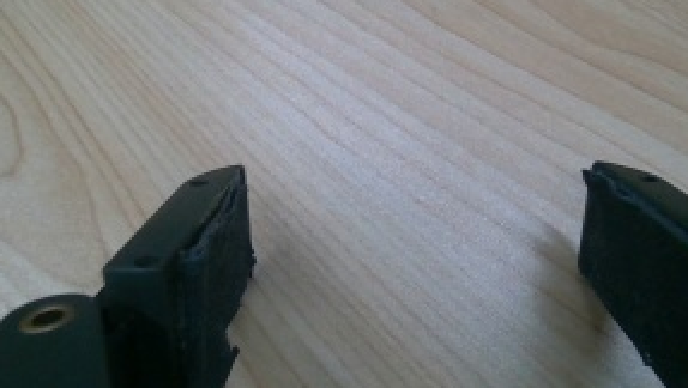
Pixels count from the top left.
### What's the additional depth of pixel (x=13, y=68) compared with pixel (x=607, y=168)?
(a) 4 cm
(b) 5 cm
(b)

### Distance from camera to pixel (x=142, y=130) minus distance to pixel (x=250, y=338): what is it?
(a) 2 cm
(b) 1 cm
(a)

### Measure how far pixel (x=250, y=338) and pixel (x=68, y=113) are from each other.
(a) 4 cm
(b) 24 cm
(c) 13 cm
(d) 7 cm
(d)

